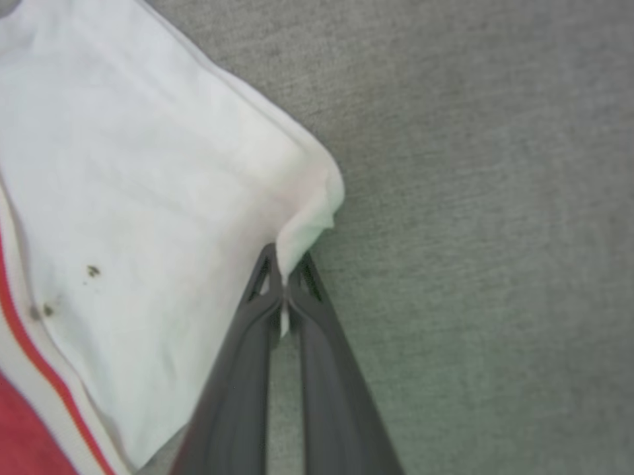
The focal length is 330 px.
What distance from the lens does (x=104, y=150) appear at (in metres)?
0.10

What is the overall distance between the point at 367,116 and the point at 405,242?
0.04 m

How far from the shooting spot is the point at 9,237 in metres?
0.10

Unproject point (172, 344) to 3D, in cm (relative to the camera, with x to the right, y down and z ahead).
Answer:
(-4.7, 3.5, 10.0)

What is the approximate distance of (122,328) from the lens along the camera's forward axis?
10.0 centimetres

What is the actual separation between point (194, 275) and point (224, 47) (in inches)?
2.85

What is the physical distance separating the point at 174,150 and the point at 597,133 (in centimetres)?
12.5

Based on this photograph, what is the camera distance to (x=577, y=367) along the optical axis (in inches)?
4.08

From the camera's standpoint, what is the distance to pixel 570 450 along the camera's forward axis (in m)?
0.10

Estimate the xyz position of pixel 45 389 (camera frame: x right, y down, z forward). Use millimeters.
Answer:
(-93, 53, 99)

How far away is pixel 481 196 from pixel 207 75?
0.295ft

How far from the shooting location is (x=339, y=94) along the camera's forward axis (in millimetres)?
99

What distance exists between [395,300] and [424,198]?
0.106 feet

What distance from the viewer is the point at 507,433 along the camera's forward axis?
10.6 cm

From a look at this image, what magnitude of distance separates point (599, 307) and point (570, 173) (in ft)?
0.14

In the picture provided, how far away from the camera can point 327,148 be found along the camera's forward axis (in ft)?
0.33

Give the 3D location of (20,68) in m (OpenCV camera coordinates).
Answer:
(-0.096, -0.055, 0.091)

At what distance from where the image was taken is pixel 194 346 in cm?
10.0
